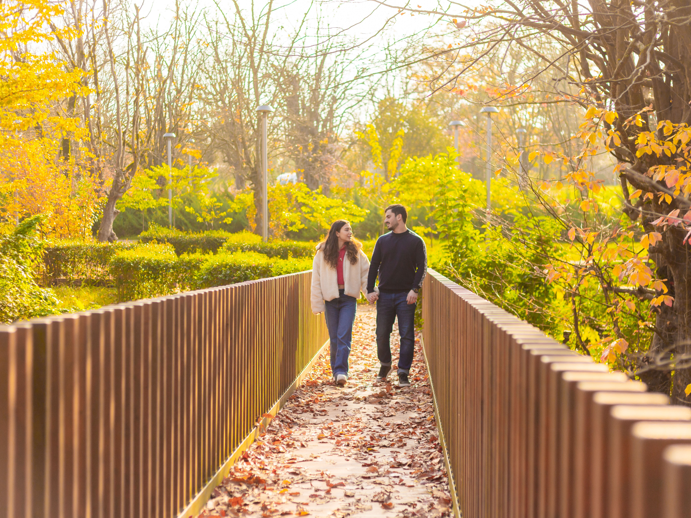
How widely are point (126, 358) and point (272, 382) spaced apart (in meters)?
3.63

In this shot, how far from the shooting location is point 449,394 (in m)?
4.65

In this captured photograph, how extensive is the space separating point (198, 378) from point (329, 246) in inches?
167

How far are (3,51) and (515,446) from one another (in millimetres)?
16547

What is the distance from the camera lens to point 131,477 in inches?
111

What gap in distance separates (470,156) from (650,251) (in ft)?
149

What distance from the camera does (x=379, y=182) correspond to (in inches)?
1013

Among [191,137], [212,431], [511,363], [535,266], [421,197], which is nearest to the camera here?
[511,363]

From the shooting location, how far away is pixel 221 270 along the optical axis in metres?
12.5

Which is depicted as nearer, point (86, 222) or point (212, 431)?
point (212, 431)

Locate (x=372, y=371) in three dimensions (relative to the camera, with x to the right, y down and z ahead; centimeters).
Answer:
(39, 160, 927)

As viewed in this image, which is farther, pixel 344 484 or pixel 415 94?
pixel 415 94

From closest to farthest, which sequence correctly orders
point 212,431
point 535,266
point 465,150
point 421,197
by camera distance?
point 212,431
point 535,266
point 421,197
point 465,150

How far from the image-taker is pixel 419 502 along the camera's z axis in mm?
4230

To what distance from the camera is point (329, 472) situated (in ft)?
15.9

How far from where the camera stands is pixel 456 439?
4069 mm

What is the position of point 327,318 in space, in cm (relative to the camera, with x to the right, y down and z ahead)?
(-23, 75, 818)

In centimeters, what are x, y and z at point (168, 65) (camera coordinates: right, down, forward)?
(-701, -766, 2562)

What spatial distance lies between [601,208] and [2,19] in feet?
39.6

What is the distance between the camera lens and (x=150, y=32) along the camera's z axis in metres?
24.7

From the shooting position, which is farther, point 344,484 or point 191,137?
point 191,137

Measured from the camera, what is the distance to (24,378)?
1.96 m

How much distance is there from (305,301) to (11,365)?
6.75 metres
